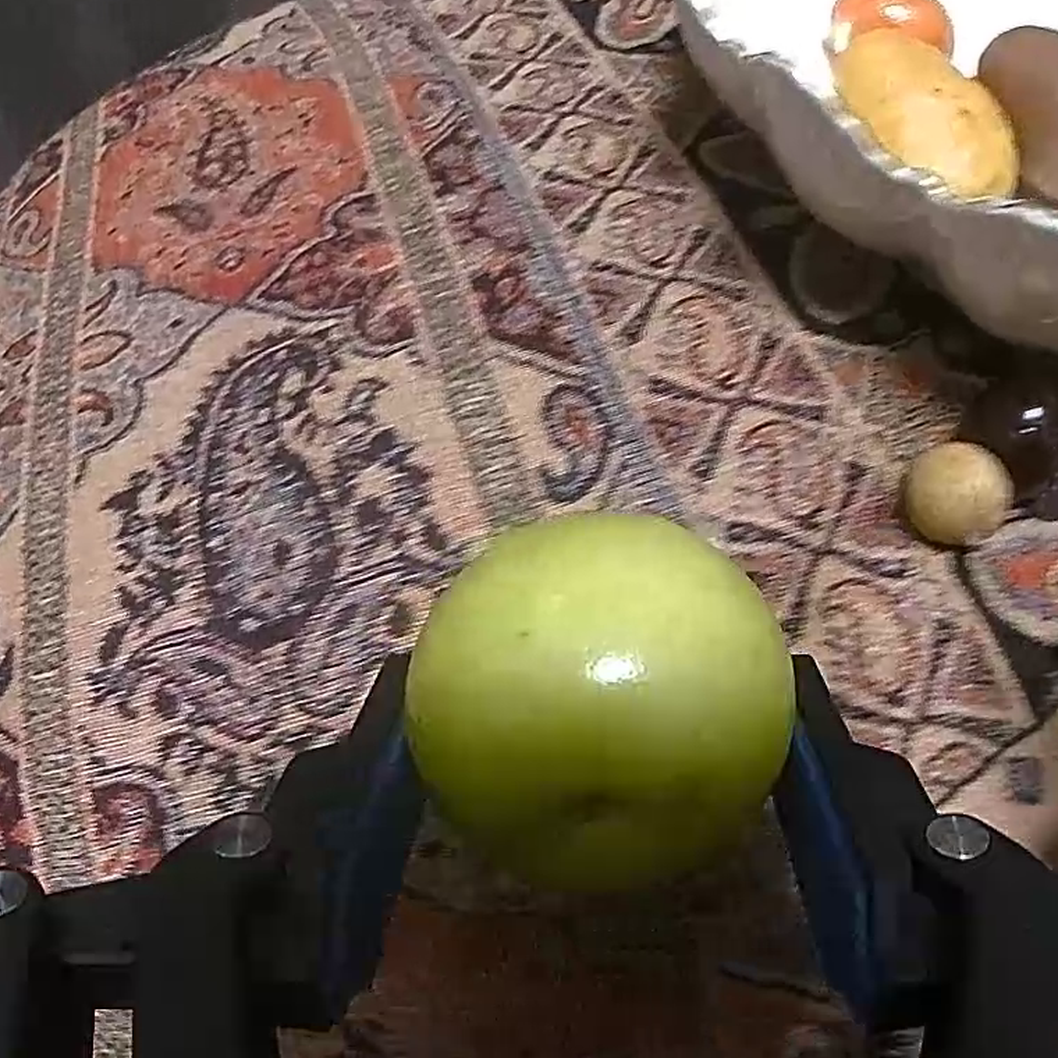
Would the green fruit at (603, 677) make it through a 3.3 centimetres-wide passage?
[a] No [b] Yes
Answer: [a] No
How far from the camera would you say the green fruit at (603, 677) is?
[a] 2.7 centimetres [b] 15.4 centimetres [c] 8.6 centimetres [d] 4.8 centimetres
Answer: [c] 8.6 centimetres
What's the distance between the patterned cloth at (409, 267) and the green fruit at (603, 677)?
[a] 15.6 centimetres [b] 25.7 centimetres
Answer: [a] 15.6 centimetres
